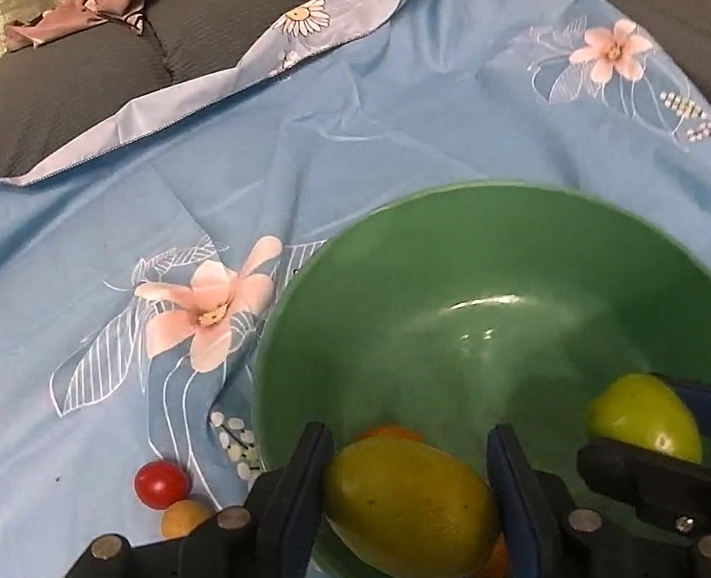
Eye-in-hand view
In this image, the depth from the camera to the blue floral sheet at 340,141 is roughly 40.0 cm.
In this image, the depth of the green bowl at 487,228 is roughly 22.5 cm.
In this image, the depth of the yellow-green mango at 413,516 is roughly 8.4 cm.
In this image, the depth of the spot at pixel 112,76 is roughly 41.9 cm.
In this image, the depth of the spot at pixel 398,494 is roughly 8.7 cm.
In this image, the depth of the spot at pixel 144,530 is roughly 18.9 cm.
